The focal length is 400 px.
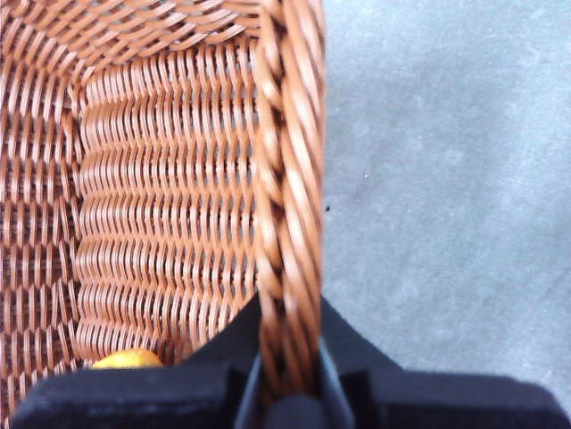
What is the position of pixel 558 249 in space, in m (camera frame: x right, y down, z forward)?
(0.152, 0.021, 0.231)

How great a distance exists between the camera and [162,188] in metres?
0.206

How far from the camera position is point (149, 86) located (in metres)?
0.214

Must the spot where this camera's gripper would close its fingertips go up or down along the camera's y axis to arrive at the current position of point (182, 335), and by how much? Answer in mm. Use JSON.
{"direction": "down", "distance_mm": 32}

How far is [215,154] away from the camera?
193 mm

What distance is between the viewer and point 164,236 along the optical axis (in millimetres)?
202

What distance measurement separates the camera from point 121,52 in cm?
21.8

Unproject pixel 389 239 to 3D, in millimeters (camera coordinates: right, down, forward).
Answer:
(60, 17, 251)

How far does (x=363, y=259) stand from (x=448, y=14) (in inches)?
7.13

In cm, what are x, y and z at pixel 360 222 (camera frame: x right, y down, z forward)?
(4.4, 0.6, 25.7)

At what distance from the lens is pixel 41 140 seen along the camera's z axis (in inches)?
9.01

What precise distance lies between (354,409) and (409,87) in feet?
0.822

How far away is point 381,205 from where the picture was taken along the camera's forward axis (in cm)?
25.7

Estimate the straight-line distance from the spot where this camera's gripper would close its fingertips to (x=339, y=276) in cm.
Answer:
12.3

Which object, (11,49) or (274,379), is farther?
(11,49)

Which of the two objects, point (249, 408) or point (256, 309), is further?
point (256, 309)

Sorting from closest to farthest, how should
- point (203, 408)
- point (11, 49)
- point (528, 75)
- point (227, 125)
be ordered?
1. point (203, 408)
2. point (227, 125)
3. point (11, 49)
4. point (528, 75)

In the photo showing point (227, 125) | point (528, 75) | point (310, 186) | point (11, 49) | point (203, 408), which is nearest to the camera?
point (203, 408)

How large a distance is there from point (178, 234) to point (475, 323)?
172 millimetres

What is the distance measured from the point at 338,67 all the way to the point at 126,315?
0.212 meters

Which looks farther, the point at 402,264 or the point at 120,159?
the point at 402,264

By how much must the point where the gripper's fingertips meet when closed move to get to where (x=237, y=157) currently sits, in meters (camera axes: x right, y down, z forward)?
(-0.025, -0.052, 0.053)

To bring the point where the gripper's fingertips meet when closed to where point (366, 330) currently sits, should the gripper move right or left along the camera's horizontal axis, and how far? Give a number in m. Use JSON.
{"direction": "right", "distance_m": 0.044}

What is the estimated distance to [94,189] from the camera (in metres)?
0.231

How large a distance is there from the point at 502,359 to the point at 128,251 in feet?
0.694

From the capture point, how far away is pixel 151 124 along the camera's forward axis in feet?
0.696

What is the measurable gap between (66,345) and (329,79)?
0.237m
